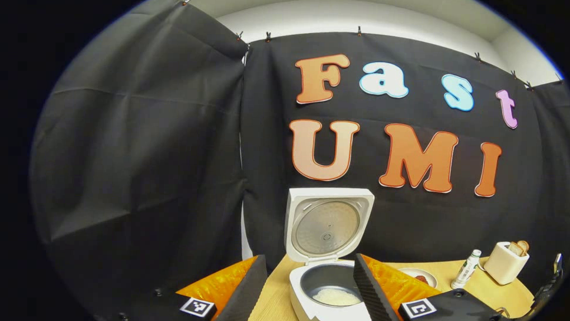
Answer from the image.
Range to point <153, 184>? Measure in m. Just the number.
0.550
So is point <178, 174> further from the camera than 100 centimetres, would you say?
No.
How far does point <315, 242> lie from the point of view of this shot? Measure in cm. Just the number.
46.1
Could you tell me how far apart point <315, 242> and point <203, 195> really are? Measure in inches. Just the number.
21.8
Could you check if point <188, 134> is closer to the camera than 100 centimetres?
Yes.
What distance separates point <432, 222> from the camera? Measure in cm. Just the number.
63.4
